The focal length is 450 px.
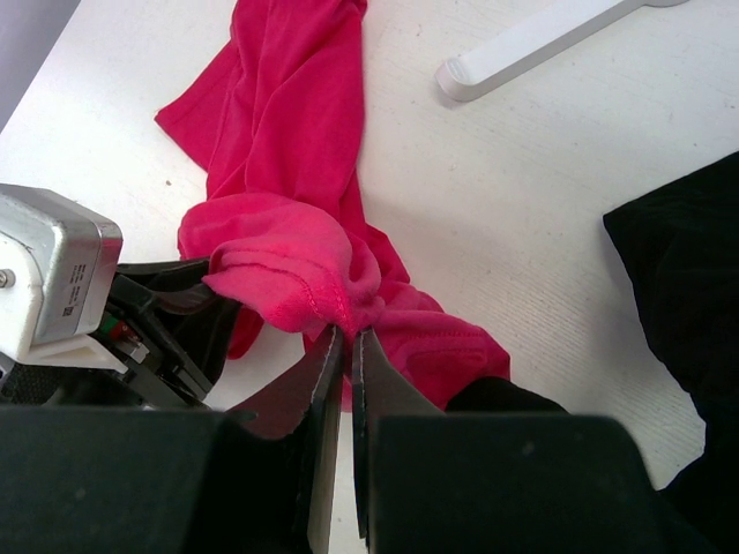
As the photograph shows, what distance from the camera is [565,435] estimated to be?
3.2 cm

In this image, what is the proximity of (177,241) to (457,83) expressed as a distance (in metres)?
0.266

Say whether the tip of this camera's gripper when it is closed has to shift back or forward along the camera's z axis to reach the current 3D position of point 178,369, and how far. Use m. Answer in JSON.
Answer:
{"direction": "forward", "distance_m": 0.076}

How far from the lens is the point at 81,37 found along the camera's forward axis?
1.671ft

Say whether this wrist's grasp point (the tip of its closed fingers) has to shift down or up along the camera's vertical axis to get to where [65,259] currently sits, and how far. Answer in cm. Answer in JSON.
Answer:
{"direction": "up", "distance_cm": 2.4}

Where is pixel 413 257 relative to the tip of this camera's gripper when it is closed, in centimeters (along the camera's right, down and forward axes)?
(4.1, -3.7, 21.3)

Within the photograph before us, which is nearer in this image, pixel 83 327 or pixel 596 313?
pixel 83 327

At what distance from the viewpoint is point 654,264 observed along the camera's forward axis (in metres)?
0.250

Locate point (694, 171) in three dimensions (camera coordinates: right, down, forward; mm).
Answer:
(227, -79, 313)

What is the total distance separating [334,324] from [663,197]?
10.33 inches

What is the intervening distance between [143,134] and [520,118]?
36.8 centimetres

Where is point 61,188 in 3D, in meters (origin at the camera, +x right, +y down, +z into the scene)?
(-0.334, -0.103, 0.485)

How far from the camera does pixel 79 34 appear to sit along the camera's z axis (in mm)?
512

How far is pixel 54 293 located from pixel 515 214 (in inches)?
11.76

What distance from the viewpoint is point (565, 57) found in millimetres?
350

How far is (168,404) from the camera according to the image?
0.214 meters

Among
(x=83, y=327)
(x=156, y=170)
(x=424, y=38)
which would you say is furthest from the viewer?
(x=156, y=170)

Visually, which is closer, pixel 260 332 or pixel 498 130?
pixel 498 130

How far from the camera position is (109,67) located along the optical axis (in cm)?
49.0

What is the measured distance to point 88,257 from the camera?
14.1 centimetres

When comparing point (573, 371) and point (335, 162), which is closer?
point (573, 371)

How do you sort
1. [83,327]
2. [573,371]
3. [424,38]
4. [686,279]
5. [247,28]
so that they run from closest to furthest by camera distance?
1. [83,327]
2. [686,279]
3. [573,371]
4. [424,38]
5. [247,28]

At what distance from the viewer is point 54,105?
1.661 ft

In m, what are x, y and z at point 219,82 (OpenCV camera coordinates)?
(-0.146, -0.196, 0.437)

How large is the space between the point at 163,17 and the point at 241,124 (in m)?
0.190

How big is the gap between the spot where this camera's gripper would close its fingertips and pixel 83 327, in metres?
0.091

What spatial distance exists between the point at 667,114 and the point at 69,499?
1.313 feet
